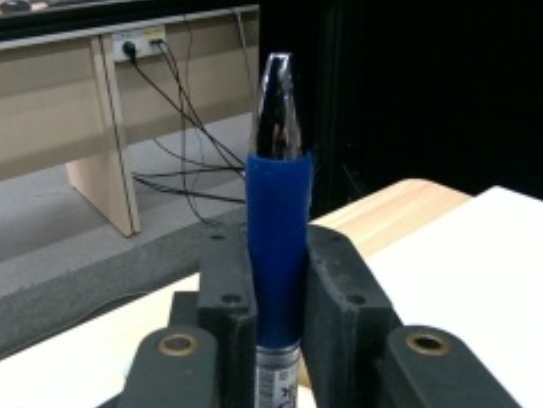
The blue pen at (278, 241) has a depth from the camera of 0.09 m.
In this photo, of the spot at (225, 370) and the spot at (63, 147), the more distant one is the spot at (63, 147).
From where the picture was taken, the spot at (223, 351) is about 0.07 m away.
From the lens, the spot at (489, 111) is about 1.10 m away.
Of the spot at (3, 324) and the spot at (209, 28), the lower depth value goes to the spot at (3, 324).
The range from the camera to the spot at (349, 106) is 1.38 m.
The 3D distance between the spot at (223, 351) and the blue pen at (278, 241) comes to 0.03 m.
